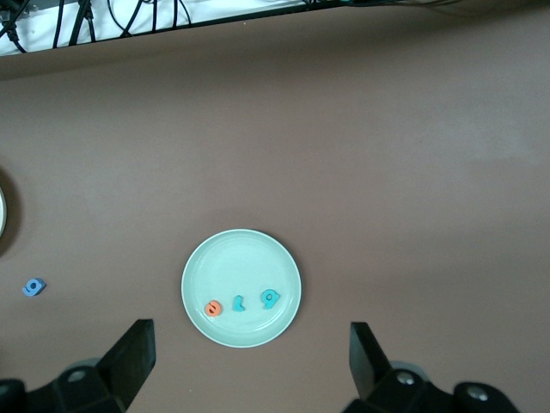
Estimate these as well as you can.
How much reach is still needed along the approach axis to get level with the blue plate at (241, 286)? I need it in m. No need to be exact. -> About 0.40 meters.
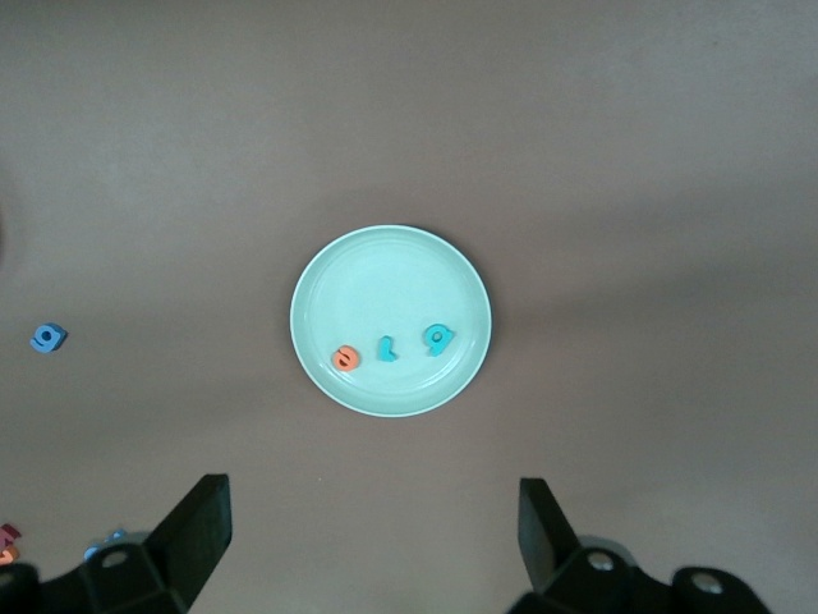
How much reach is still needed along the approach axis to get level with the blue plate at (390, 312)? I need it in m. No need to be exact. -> About 0.35 meters.
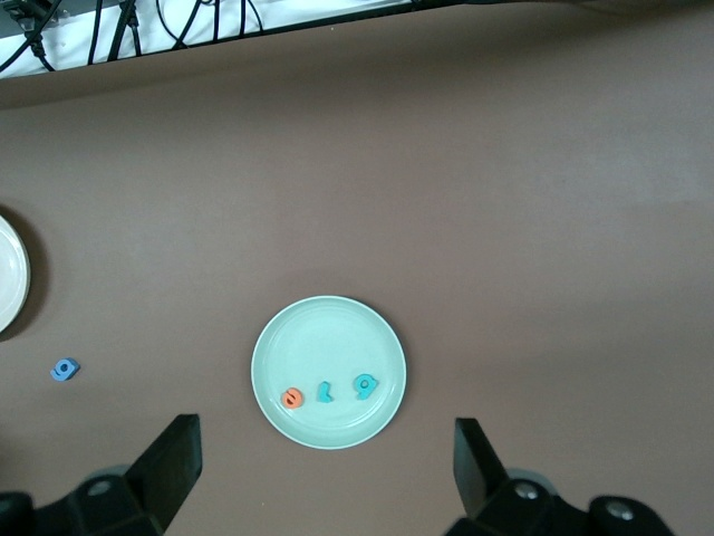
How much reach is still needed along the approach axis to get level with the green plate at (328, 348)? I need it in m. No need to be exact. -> About 0.40 meters.
